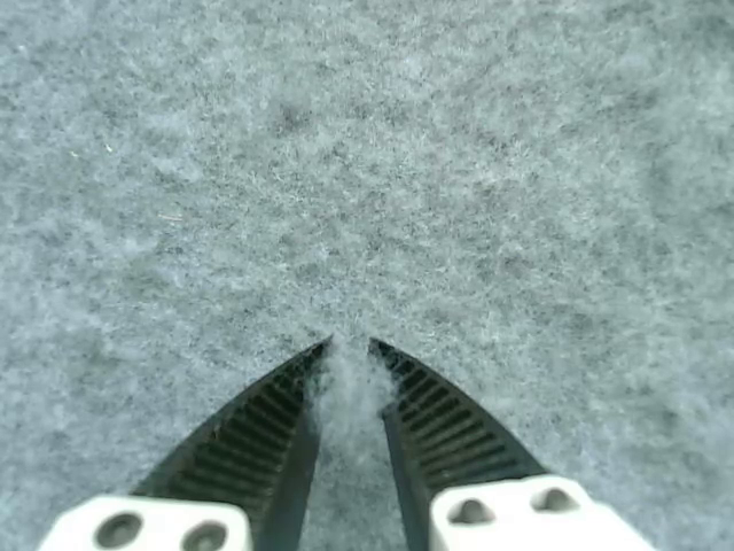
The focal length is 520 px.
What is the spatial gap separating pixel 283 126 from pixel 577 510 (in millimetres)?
117

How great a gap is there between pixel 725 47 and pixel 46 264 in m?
0.199

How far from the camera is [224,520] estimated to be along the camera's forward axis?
7.0 cm

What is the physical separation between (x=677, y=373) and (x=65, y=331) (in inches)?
6.47

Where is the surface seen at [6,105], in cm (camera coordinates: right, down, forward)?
(-10.4, -4.9, 14.9)

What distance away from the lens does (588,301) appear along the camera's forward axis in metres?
0.140

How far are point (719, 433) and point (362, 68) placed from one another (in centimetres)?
13.8

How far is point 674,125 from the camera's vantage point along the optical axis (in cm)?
14.4

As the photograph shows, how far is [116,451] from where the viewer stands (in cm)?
13.7

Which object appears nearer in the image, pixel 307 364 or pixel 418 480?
pixel 418 480

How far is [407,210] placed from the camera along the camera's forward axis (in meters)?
0.143

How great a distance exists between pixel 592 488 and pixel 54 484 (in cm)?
14.1

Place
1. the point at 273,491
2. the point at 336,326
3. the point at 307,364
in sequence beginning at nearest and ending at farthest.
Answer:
the point at 273,491
the point at 307,364
the point at 336,326

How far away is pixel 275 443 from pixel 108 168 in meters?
0.096

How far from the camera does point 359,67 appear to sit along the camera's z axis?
0.147 meters

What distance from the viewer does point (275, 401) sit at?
10.8 centimetres

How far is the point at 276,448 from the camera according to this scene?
0.097 meters

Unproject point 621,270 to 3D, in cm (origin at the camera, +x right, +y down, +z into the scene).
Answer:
(6.9, -0.1, 14.0)

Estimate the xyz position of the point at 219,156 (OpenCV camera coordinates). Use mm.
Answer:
(-41, -33, 146)

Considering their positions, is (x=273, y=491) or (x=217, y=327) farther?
(x=217, y=327)

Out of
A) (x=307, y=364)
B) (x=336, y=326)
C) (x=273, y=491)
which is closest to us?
(x=273, y=491)

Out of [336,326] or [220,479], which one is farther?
[336,326]

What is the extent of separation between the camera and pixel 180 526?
0.227 ft
